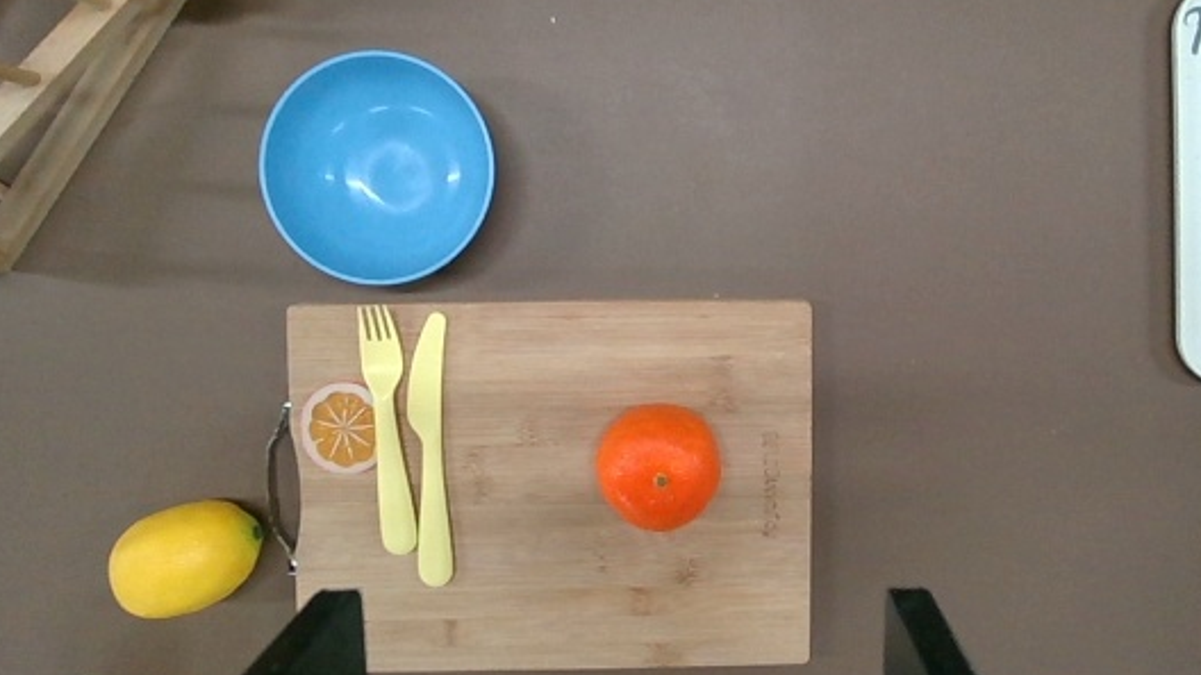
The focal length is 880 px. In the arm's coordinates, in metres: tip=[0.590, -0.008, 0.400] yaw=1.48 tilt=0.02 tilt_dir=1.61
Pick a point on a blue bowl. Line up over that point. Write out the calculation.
Blue bowl: pixel (374, 146)
Where the gripper would land: (655, 320)
Error right in the image ≈ -0.173 m
Error up in the image ≈ 0.113 m
Image right, in the arm's axes = (cos(yaw), sin(yaw)) = (cos(1.48), sin(1.48)) = (0.091, 0.996)
Image up, in the arm's axes = (-sin(yaw), cos(yaw)) = (-0.996, 0.091)
Move = error right * image right + error up * image up = -0.173 * (0.091, 0.996) + 0.113 * (-0.996, 0.091) = (-0.128, -0.162) m
Target = tip + move = (0.590, -0.008) + (-0.128, -0.162) = (0.462, -0.170) m
Distance to move = sqrt((-0.128)^2 + (-0.162)^2) = 0.206 m
Already lined up (within 0.02 m)? 0.206 >= 0.02, so no
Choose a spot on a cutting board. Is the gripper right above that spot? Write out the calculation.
Cutting board: pixel (562, 585)
Where the gripper would land: (655, 320)
Error right in the image ≈ -0.063 m
Error up in the image ≈ -0.170 m
Image right, in the arm's axes = (cos(yaw), sin(yaw)) = (cos(1.48), sin(1.48)) = (0.091, 0.996)
Image up, in the arm's axes = (-sin(yaw), cos(yaw)) = (-0.996, 0.091)
Move = error right * image right + error up * image up = -0.063 * (0.091, 0.996) + (-0.170) * (-0.996, 0.091) = (0.164, -0.078) m
Target = tip + move = (0.590, -0.008) + (0.164, -0.078) = (0.754, -0.086) m
Distance to move = sqrt(0.164^2 + (-0.078)^2) = 0.182 m
Lined up (within 0.02 m)? 0.182 >= 0.02, so no
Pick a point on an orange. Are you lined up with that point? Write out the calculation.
Orange: pixel (658, 460)
Where the gripper would land: (655, 320)
Error right in the image ≈ 0.002 m
Error up in the image ≈ -0.072 m
Image right, in the arm's axes = (cos(yaw), sin(yaw)) = (cos(1.48), sin(1.48)) = (0.091, 0.996)
Image up, in the arm's axes = (-sin(yaw), cos(yaw)) = (-0.996, 0.091)
Move = error right * image right + error up * image up = 0.002 * (0.091, 0.996) + (-0.072) * (-0.996, 0.091) = (0.072, -0.005) m
Target = tip + move = (0.590, -0.008) + (0.072, -0.005) = (0.662, -0.013) m
Distance to move = sqrt(0.072^2 + (-0.005)^2) = 0.072 m
Lined up (within 0.02 m)? 0.072 >= 0.02, so no
